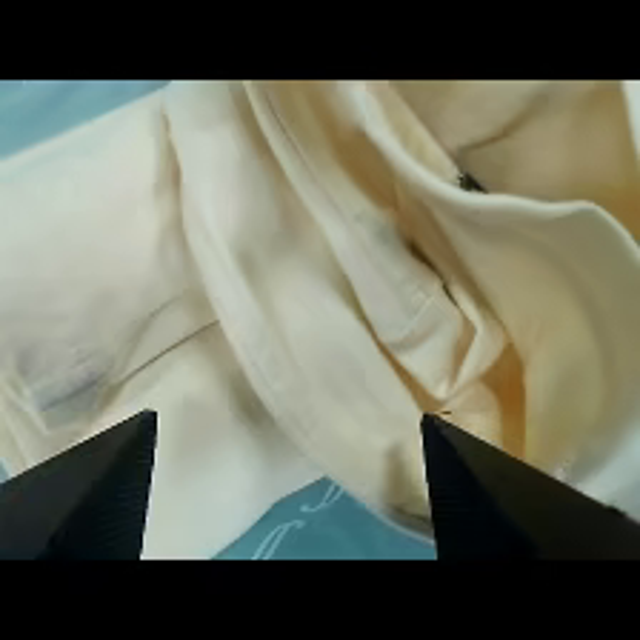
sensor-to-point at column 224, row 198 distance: 20.8 cm
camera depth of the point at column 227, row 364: 22.5 cm
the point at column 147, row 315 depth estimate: 20.9 cm
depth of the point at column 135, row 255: 20.2 cm
